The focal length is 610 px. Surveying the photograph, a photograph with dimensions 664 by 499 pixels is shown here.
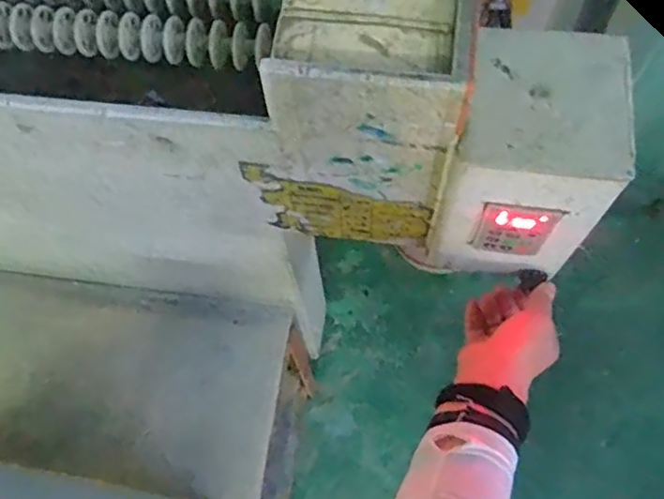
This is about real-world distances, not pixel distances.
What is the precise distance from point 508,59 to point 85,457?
2.480 feet

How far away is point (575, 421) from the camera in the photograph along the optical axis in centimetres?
150.0

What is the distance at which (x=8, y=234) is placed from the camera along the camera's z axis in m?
0.806

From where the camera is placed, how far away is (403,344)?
1.428 metres

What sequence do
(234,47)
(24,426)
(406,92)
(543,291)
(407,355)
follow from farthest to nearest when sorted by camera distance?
1. (407,355)
2. (24,426)
3. (543,291)
4. (234,47)
5. (406,92)

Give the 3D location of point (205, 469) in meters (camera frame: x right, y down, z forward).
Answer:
(-0.176, 0.307, 0.851)

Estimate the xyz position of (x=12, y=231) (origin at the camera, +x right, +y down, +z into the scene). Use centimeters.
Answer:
(-41.9, -2.4, 79.9)

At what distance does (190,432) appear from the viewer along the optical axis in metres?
0.872

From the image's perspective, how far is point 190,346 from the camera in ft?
2.984

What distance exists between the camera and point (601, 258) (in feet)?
5.472

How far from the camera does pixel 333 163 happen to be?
0.511 m

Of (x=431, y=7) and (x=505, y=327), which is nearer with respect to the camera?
(x=431, y=7)

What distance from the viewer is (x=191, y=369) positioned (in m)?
0.901

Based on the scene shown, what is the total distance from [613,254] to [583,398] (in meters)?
0.410

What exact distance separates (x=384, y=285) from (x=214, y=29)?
3.460 ft

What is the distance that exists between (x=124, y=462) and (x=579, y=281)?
128.3 cm

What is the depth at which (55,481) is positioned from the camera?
0.842 m

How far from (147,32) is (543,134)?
34.2 cm

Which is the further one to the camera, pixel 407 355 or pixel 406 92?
pixel 407 355

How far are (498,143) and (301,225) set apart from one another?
24.0 centimetres

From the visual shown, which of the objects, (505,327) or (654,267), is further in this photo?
(654,267)

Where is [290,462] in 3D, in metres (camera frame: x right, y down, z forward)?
(-0.081, 0.415, 1.185)

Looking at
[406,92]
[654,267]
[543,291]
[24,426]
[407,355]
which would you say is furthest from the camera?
[654,267]
